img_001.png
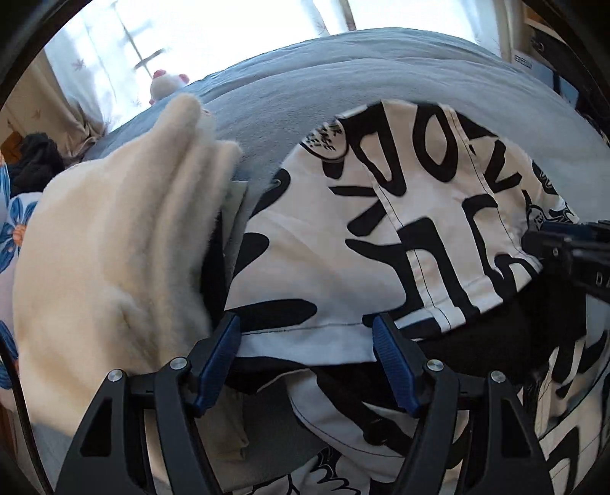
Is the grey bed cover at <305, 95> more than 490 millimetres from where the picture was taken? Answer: No.
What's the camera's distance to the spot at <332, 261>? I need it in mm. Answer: About 123 millimetres from the camera.
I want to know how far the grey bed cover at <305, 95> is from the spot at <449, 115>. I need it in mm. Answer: My estimate is 187 millimetres.
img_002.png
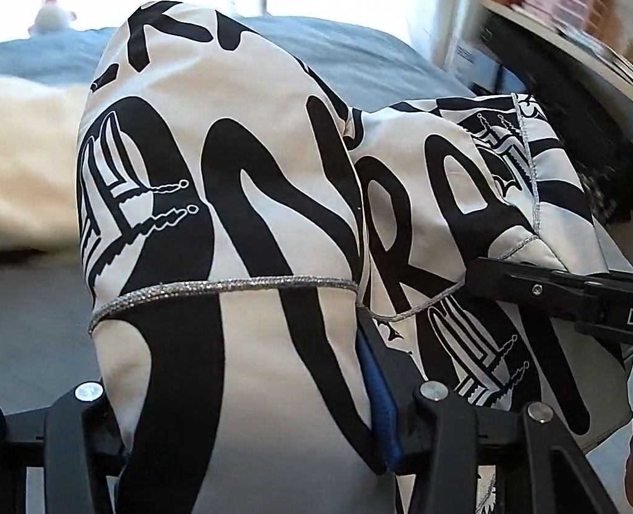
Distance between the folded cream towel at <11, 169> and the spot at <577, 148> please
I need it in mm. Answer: Somewhere around 1334 millimetres.
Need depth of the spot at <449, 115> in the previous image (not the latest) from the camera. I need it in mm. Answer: 126 millimetres.
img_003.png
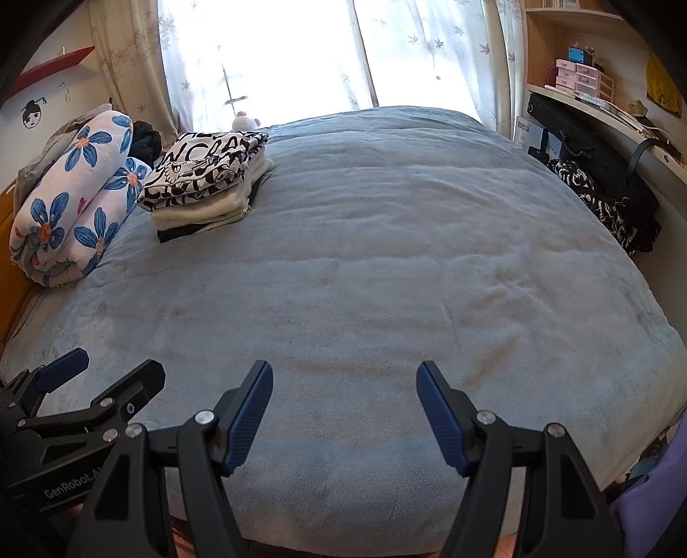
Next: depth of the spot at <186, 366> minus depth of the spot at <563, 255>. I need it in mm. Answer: About -48 millimetres.
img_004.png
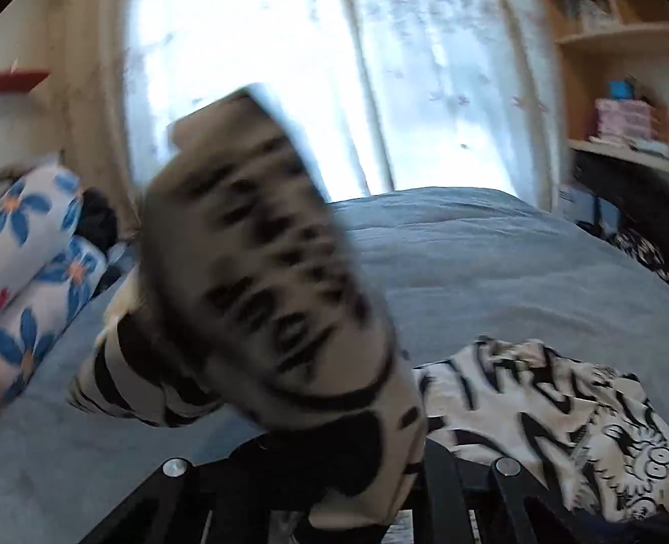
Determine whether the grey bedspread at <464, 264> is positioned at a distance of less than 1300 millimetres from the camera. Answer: Yes.
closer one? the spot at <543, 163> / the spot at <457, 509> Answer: The spot at <457, 509>.
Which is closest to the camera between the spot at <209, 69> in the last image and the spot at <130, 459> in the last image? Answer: The spot at <130, 459> in the last image, by the look of it.
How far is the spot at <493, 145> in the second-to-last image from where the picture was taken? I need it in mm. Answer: Around 661 millimetres.
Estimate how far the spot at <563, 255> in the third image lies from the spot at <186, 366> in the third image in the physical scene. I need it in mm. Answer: approx 620 millimetres
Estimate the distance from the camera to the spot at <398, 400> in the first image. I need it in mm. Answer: I'd estimate 66 millimetres.
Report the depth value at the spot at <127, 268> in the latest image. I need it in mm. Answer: 903 millimetres from the camera.
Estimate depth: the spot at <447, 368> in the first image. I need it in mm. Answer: Its depth is about 63 millimetres.
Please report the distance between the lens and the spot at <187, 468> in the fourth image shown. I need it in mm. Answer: Its depth is about 59 millimetres.
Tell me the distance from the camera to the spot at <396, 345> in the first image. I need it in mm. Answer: Close to 79 millimetres.
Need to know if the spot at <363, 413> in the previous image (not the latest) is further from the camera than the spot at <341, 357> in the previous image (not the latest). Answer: No.
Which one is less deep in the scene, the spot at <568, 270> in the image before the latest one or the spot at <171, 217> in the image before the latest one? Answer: Looks like the spot at <568, 270> in the image before the latest one.
